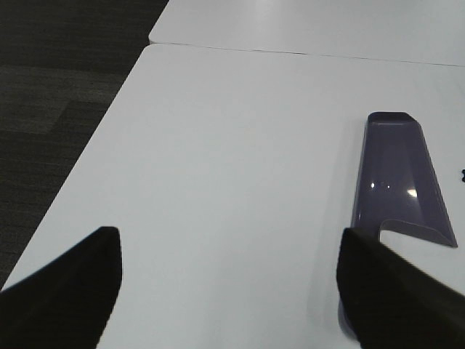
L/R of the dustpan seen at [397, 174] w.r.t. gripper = right
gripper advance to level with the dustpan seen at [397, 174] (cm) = 31.2
